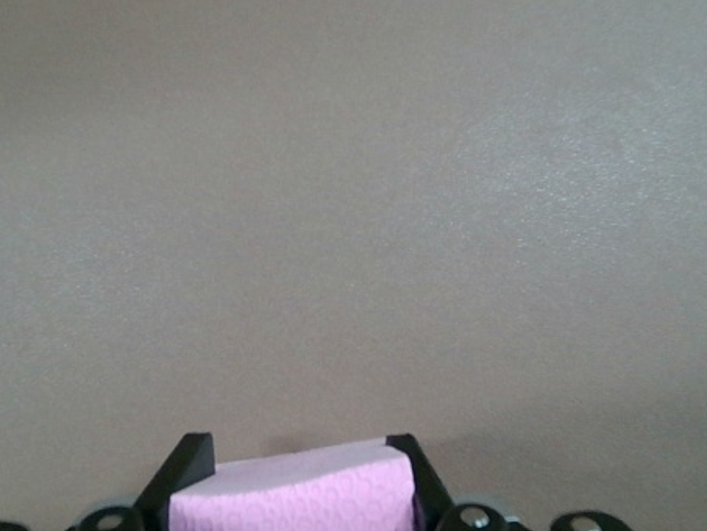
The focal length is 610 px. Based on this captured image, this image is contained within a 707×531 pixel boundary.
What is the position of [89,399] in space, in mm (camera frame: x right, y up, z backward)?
(-83, -42, -190)

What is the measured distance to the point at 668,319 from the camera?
7.57 inches

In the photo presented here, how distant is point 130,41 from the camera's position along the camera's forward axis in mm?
208

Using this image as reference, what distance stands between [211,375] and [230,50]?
11.1 cm

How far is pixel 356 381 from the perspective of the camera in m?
0.190

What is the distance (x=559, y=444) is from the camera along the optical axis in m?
0.187

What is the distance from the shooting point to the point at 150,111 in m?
0.204

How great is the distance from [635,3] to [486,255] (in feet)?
0.347

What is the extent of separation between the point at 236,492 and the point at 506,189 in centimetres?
12.5

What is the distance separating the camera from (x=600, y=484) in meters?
0.185

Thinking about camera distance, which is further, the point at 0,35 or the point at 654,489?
the point at 0,35

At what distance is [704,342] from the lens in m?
0.191

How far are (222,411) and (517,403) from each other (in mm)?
91

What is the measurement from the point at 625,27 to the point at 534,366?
12.1cm

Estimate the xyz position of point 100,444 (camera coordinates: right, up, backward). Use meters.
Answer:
(-0.079, -0.056, -0.188)

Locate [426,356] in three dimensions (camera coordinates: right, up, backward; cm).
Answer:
(2.3, -2.8, -19.1)

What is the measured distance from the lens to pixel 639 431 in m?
0.187

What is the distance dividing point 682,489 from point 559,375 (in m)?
0.048

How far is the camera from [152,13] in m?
0.210
